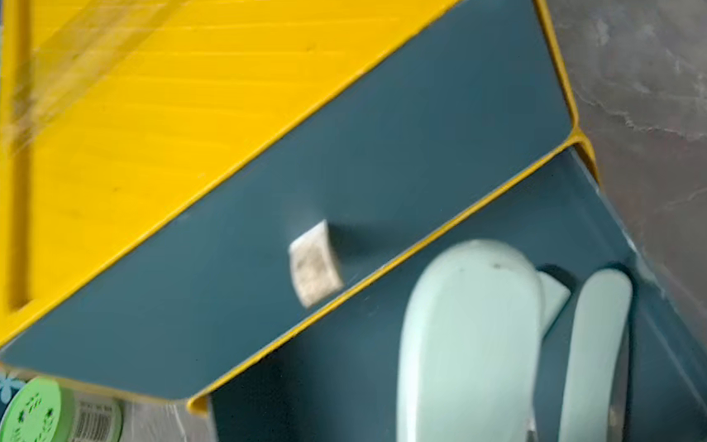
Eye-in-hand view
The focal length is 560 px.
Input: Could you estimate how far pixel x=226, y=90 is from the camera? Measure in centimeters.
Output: 17.5 cm
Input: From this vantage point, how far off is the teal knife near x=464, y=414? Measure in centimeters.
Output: 7.9 cm
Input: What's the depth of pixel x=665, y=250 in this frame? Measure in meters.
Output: 0.302 m
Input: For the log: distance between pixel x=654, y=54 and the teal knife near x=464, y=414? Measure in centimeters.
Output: 36.9 cm
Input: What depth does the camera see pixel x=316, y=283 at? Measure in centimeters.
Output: 17.2 cm
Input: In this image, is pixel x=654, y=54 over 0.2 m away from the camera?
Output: yes
